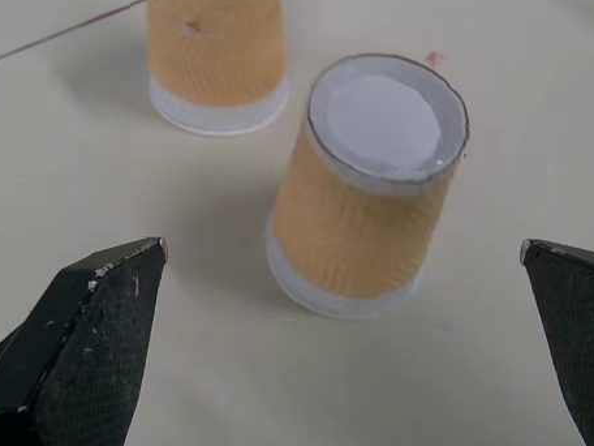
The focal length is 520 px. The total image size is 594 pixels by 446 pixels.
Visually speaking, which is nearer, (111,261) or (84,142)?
(111,261)

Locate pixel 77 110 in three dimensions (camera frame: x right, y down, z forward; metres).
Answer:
(-0.114, -0.059, 0.266)

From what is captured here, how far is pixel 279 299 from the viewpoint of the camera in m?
0.222

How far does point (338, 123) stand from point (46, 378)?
126 millimetres

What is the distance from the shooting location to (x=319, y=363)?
0.211m

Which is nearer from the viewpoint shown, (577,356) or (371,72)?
(577,356)

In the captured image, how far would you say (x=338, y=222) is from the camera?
0.179 m

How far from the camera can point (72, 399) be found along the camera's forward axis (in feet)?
0.208

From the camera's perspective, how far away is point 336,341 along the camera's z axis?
21.5cm

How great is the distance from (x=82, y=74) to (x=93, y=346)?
9.69 inches

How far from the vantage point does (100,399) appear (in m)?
0.070

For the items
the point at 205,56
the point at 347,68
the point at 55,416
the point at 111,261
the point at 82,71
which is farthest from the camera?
the point at 82,71

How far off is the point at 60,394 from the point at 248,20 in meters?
0.184

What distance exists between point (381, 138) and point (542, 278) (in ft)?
0.266

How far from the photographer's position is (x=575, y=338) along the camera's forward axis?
0.277ft

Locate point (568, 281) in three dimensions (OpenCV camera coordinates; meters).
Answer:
(0.046, 0.010, 0.087)

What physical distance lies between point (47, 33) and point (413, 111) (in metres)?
0.228

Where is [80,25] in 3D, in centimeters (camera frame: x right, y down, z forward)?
(-12.6, -11.5, 29.4)

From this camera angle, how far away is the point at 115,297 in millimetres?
77

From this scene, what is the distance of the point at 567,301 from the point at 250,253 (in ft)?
0.520

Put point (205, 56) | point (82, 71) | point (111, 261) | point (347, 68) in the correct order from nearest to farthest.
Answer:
1. point (111, 261)
2. point (347, 68)
3. point (205, 56)
4. point (82, 71)

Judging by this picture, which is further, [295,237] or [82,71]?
[82,71]

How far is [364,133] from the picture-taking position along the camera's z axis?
0.166 meters
